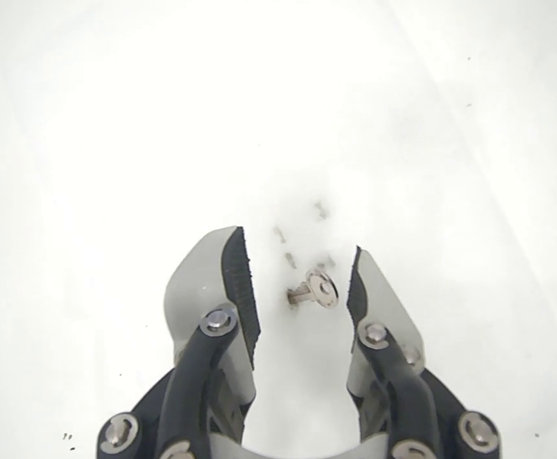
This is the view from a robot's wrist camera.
the table at pixel [112, 77] camera range ... 18.2cm
viewer distance to pixel [21, 322] ... 18.4cm
estimated depth of pixel [116, 205] ... 17.8cm
estimated 3D distance, the table at pixel [112, 77] to pixel [14, 158] ... 7.7cm
